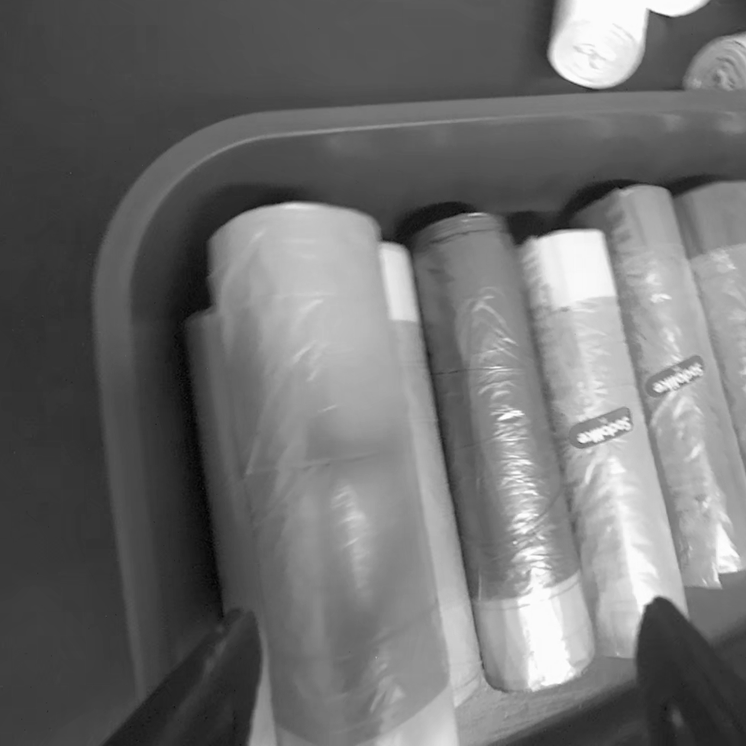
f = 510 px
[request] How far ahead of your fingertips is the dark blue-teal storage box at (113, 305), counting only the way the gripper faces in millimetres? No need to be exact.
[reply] 52 millimetres
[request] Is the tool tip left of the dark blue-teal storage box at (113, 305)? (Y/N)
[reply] N
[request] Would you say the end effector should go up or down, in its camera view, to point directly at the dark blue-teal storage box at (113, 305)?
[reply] Up
